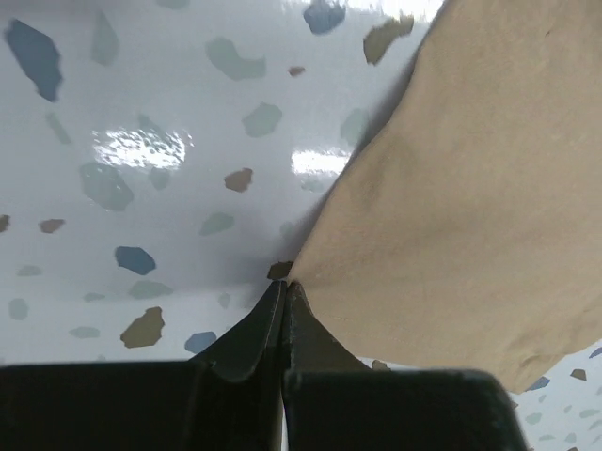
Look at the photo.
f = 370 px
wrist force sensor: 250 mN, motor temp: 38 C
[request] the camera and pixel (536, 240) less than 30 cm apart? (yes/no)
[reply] Yes.
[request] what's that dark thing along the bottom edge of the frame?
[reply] It looks like the black jaws of the gripper.
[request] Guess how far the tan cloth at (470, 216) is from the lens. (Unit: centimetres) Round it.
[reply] Approximately 16 cm.
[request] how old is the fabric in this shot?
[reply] I can't tell the fabric's age from a photo.
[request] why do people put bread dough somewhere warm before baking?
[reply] Warmth makes the yeast more active, so the dough rises faster.
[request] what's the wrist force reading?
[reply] The wrist force sensor reads 250 mN.
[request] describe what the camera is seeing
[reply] Black gripper jaws are at the corner of a piece of tan cloth lying on a glossy white terrazzo-patterned surface with grey, blue-grey and brown flecks.
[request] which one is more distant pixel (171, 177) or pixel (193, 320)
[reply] Pixel (193, 320).
